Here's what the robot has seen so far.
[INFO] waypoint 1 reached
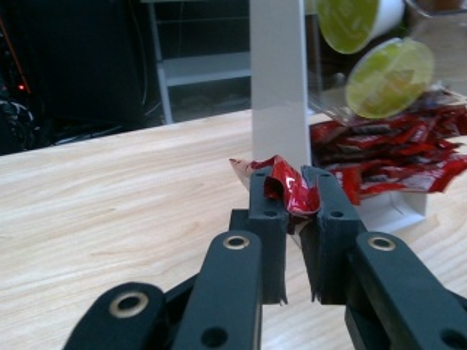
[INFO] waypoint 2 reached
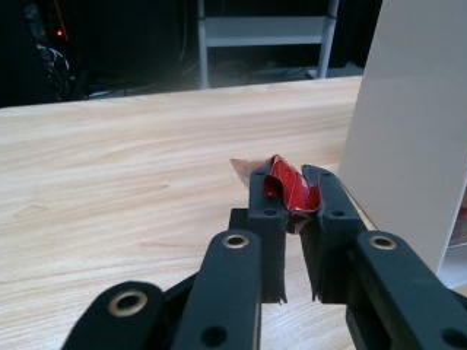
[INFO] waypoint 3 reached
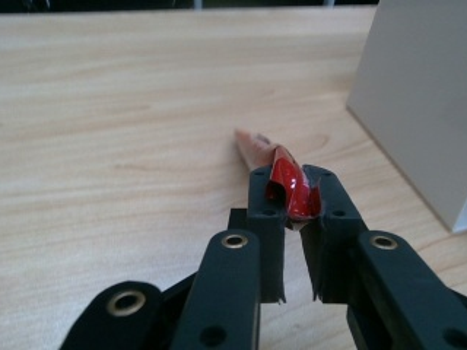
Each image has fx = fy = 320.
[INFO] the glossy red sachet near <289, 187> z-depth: 93mm
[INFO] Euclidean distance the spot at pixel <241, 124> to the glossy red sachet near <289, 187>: 141mm
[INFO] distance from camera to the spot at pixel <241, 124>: 227mm
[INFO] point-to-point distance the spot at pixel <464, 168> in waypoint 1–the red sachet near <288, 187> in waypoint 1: 191mm
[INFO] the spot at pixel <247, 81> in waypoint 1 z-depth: 2137mm
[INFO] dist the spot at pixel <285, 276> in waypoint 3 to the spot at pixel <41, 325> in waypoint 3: 104mm
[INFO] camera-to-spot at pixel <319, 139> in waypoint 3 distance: 220mm
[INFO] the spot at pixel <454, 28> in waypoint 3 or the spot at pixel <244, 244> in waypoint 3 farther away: the spot at pixel <454, 28> in waypoint 3
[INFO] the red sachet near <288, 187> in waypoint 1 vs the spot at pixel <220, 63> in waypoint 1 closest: the red sachet near <288, 187> in waypoint 1
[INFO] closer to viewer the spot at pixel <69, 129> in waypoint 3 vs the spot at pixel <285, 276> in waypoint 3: the spot at pixel <285, 276> in waypoint 3
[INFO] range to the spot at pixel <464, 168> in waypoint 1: 212mm
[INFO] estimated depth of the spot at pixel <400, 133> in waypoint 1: 211mm
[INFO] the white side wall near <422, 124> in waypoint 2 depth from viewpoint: 179mm
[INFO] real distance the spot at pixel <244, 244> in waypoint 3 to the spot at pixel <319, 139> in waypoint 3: 163mm
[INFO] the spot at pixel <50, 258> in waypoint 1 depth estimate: 293mm
